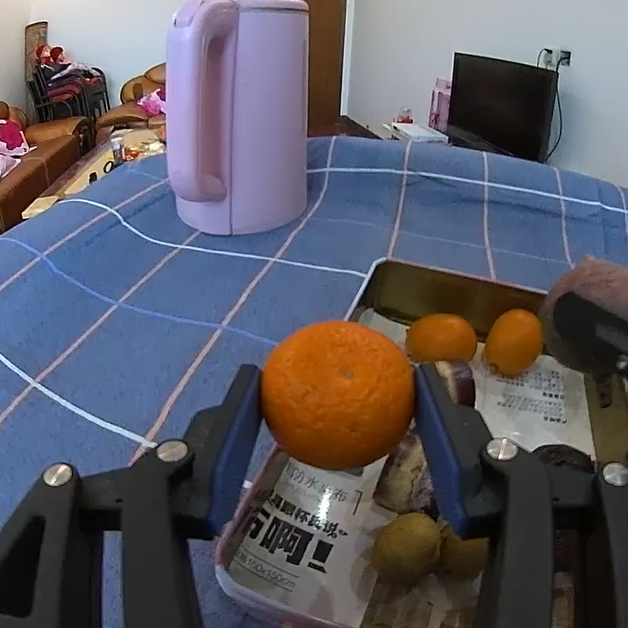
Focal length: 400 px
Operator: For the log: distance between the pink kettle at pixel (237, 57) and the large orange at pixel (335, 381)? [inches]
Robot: 11in
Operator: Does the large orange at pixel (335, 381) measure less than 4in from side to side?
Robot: yes
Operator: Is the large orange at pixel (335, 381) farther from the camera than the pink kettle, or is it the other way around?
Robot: the pink kettle
